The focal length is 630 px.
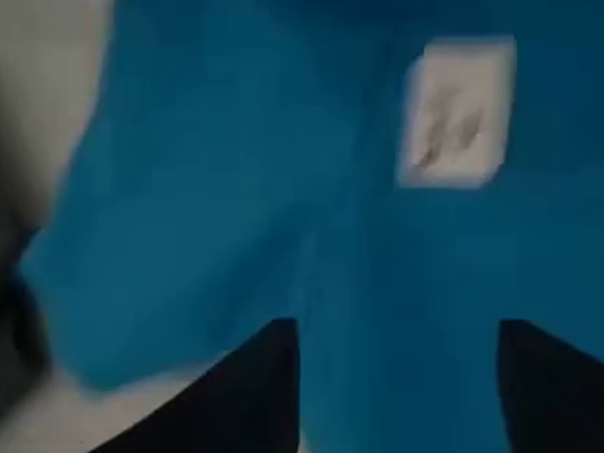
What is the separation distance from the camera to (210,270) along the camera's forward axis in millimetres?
276

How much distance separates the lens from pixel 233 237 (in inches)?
10.77

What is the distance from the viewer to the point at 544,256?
218 mm

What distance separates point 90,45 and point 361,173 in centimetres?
19.3

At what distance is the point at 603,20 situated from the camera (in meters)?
0.22

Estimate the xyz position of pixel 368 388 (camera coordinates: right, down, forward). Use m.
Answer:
(0.026, 0.062, 0.239)

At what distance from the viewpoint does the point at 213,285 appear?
0.28 m

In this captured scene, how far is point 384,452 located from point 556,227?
104mm

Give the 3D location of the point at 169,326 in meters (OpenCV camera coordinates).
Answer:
(-0.059, 0.045, 0.283)

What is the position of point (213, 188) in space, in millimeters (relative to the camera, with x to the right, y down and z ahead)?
(-39, -17, 282)

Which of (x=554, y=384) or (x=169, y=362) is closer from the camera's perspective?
(x=554, y=384)

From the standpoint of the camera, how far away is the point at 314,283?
10.20 inches

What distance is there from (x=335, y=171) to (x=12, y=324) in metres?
0.19

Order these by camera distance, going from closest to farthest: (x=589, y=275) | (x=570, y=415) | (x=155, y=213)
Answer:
(x=570, y=415) → (x=589, y=275) → (x=155, y=213)

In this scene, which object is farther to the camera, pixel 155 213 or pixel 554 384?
pixel 155 213

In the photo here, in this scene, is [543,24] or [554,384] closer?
[554,384]

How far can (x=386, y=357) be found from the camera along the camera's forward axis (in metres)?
0.24

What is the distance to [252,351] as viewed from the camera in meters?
0.09

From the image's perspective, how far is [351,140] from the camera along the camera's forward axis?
0.862 feet

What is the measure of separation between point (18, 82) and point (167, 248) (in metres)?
0.18

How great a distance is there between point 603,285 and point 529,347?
0.446 ft

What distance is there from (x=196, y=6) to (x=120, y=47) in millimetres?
46

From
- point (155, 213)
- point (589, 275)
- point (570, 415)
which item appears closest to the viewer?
point (570, 415)
